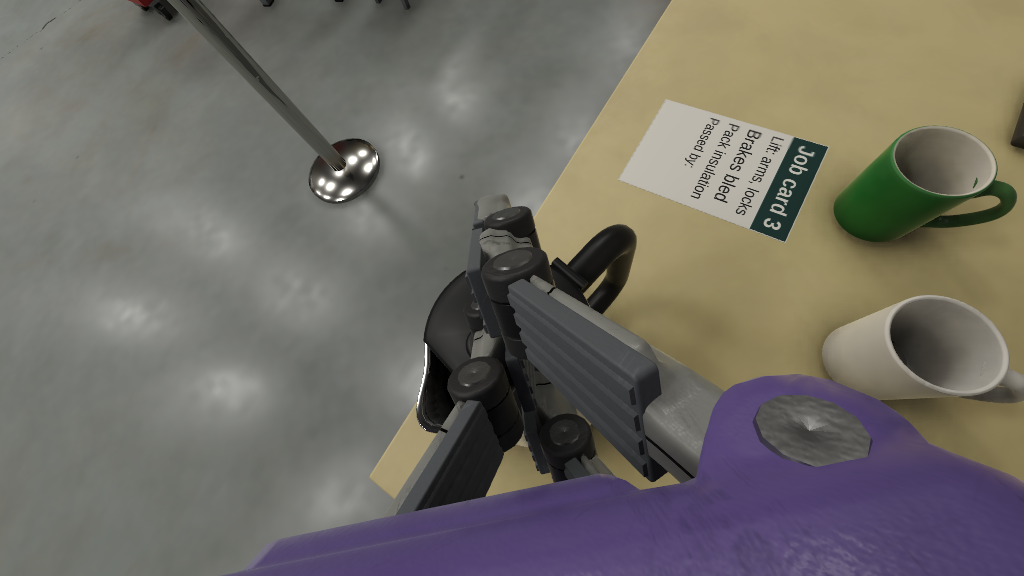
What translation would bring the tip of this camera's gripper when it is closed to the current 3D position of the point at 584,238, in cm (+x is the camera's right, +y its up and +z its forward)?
(9.3, 6.8, 33.8)

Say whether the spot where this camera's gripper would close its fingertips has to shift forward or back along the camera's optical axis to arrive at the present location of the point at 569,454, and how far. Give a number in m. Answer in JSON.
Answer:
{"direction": "back", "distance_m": 0.048}

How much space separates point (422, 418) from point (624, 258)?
19.8 centimetres

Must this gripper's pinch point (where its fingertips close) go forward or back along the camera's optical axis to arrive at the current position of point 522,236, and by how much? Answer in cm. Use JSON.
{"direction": "back", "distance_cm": 3.8}

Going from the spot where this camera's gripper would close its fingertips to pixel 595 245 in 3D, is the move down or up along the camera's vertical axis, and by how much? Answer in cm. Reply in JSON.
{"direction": "up", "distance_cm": 3.5}

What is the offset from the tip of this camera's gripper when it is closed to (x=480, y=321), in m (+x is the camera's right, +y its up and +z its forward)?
(-0.011, -0.007, -0.025)

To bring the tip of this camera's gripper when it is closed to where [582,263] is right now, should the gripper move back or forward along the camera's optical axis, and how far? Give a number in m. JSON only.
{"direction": "forward", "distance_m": 0.124}

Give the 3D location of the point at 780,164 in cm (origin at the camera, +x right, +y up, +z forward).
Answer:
(33.6, 15.4, 47.1)

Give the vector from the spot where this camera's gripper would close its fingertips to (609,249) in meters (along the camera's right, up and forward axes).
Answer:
(0.070, 0.032, 0.124)

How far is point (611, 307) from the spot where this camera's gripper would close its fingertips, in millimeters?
325

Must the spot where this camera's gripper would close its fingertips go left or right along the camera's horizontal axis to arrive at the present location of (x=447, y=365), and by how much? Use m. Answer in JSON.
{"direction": "left", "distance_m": 0.043}

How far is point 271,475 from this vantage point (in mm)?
1228

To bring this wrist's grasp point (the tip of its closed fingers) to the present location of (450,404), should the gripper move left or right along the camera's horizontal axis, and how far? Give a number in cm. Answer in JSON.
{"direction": "left", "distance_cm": 4.6}

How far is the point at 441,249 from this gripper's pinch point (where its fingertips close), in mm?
1291

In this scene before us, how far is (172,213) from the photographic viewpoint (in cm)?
171.6

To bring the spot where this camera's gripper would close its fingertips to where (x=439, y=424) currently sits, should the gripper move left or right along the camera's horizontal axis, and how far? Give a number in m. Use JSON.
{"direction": "left", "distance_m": 0.048}

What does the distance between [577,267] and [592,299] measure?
14.0cm

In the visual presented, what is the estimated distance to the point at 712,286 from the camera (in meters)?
0.436

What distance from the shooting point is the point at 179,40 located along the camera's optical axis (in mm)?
2185
